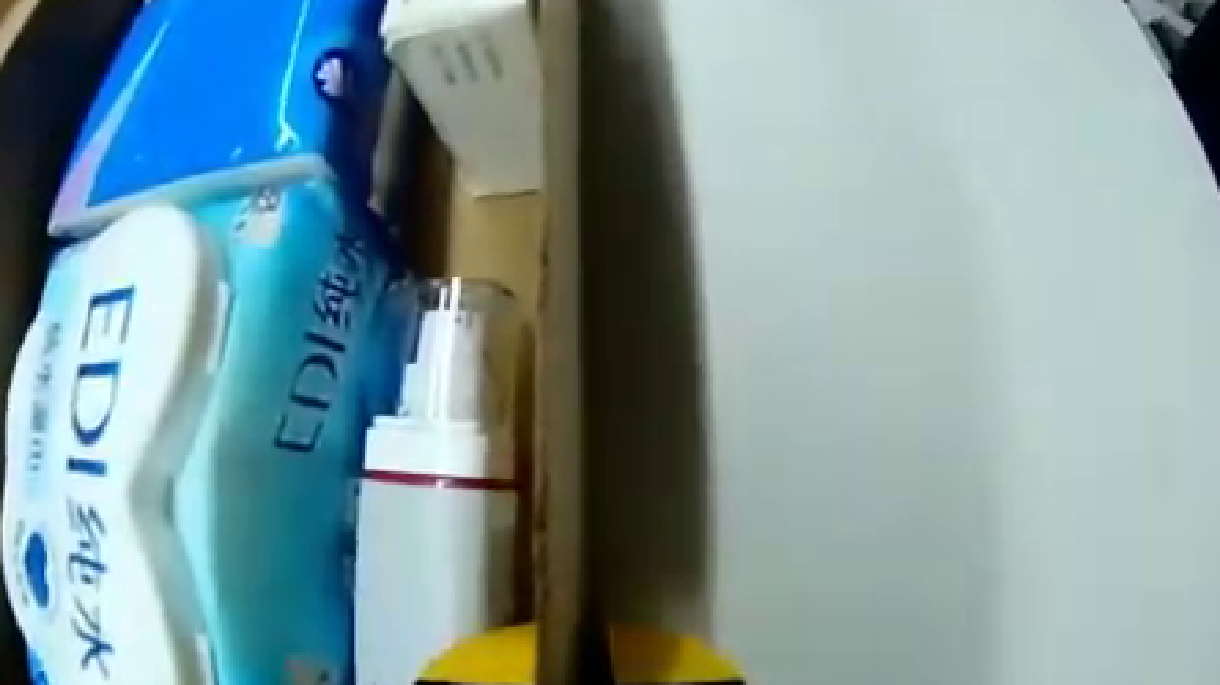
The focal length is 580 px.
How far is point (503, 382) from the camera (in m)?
0.120
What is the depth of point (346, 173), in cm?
10.8
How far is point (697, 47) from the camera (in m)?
0.166
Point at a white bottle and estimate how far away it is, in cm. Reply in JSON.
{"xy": [437, 461], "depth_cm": 10.6}
